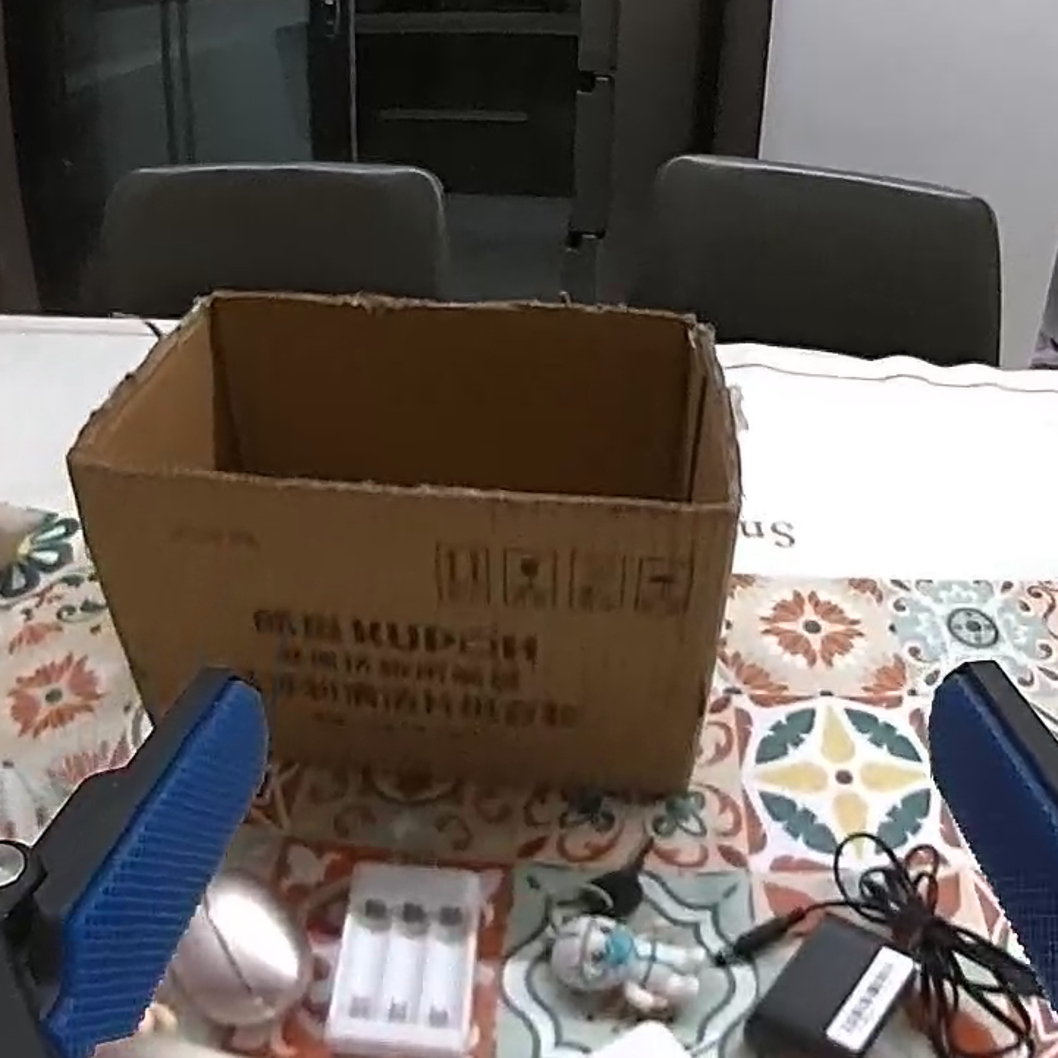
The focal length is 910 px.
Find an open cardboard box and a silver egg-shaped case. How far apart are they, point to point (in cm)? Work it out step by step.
Open cardboard box: pixel (420, 529), depth ≈ 27.4 cm
Silver egg-shaped case: pixel (241, 954), depth ≈ 24.2 cm
Difference across the image ≈ 15.3 cm
Depth difference = 27.4 - 24.2 = 3.2 cm
Total distance = √(difference across the image² + depth difference²) = √(15.3² + 3.2²) = 15.6 cm
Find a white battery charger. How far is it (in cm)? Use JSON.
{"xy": [404, 978], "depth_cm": 26.0}
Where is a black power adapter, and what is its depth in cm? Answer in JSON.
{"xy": [837, 1005], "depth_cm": 23.6}
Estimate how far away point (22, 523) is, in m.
0.43
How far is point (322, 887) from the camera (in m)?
0.30
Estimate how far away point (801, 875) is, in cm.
31.2
